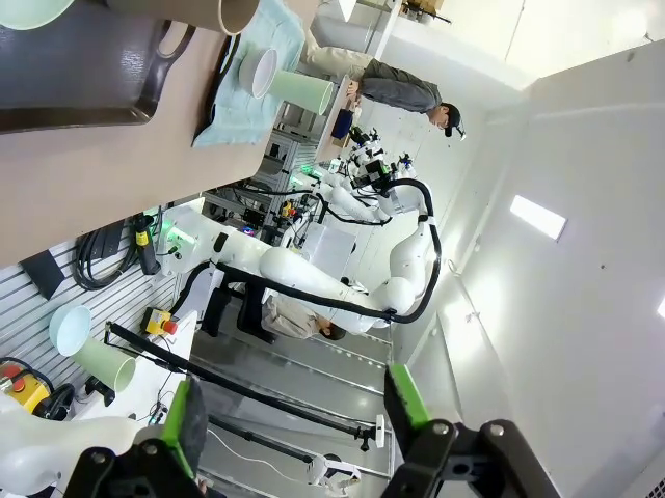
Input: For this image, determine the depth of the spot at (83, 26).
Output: Somewhere near 28 centimeters.
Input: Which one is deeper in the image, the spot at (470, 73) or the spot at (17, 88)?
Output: Looks like the spot at (470, 73).
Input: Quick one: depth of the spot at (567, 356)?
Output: Its depth is about 172 centimeters.
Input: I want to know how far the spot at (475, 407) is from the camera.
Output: 245 centimeters from the camera.
